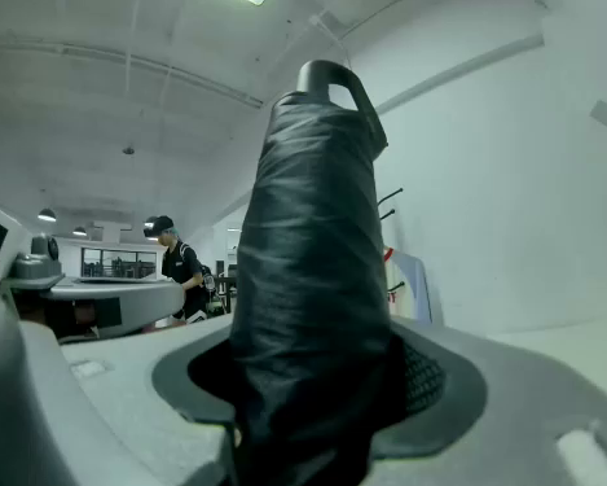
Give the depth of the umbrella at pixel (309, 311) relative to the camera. 71 mm
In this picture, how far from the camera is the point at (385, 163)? 1127 mm
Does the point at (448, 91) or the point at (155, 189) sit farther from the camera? The point at (155, 189)
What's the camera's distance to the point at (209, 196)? 4230 mm
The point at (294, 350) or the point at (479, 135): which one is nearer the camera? The point at (294, 350)
